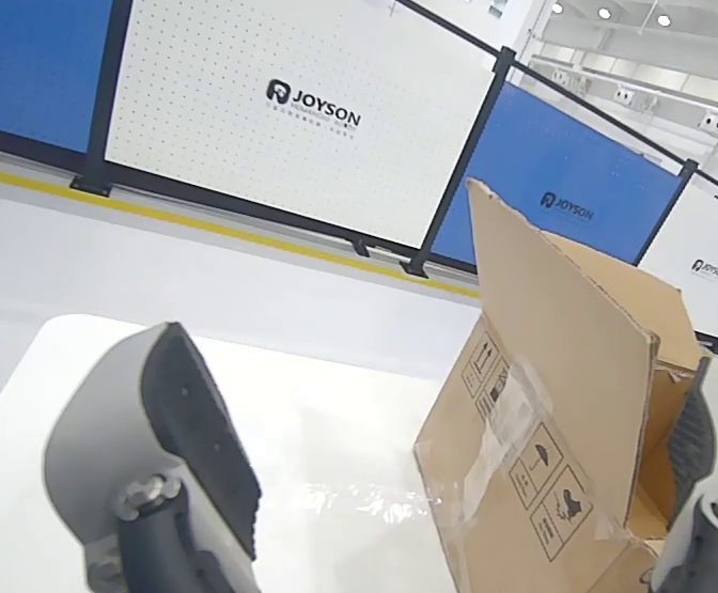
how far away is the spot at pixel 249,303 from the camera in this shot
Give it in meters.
Around 1.877 m
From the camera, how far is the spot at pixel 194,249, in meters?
Around 2.073 m
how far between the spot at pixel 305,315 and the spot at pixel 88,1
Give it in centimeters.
Around 130.2 cm
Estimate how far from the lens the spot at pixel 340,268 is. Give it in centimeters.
Around 241.6 cm
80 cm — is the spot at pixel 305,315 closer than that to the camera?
No
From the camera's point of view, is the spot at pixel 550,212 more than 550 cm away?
No
